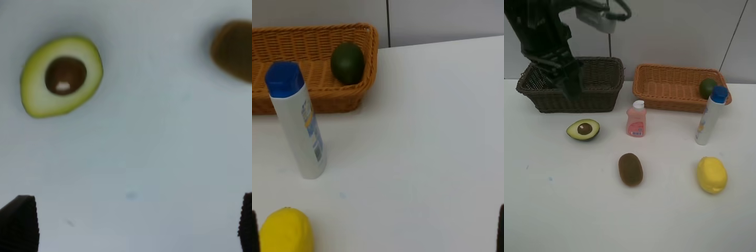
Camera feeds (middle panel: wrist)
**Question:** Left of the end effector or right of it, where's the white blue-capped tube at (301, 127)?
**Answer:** left

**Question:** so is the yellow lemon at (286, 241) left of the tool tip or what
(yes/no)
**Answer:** yes

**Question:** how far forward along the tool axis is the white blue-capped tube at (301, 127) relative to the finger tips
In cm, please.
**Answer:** 27.5 cm

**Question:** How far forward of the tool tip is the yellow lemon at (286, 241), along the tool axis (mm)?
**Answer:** 190 mm

